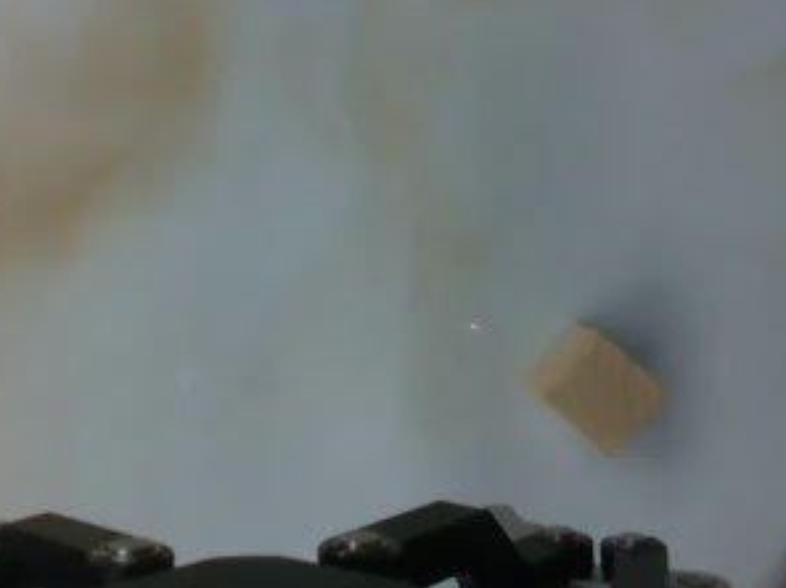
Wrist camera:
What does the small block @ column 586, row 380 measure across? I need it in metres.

Roughly 0.038 m.

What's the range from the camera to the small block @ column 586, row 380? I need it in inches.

Roughly 15.8 in.

